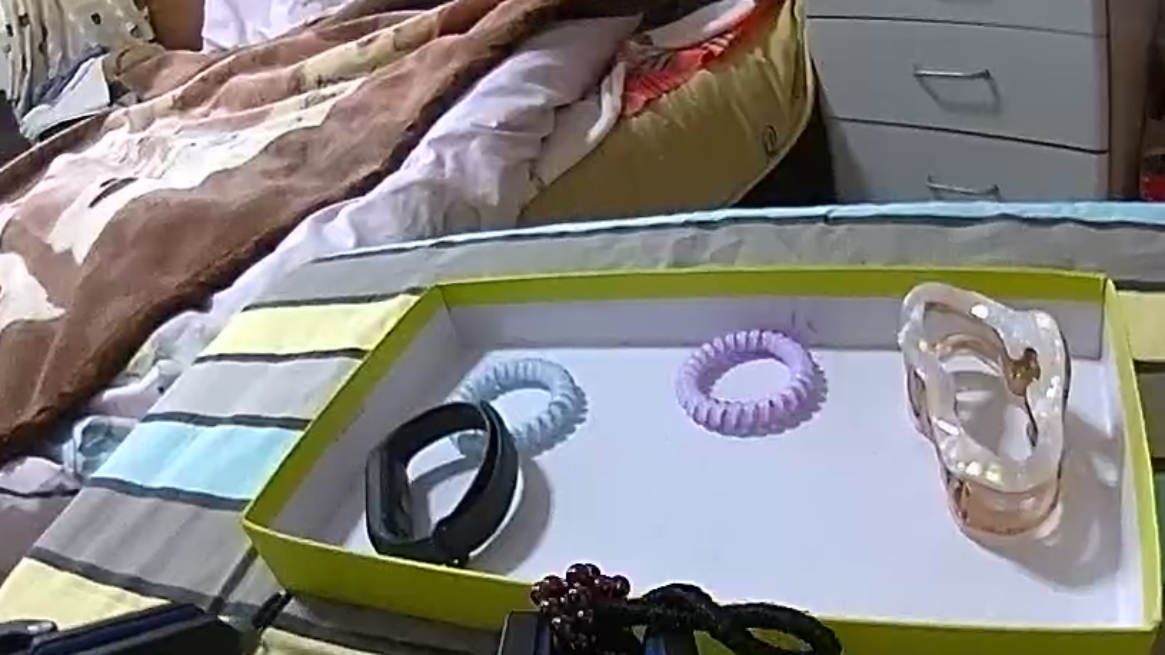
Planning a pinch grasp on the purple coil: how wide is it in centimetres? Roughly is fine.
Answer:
5 centimetres
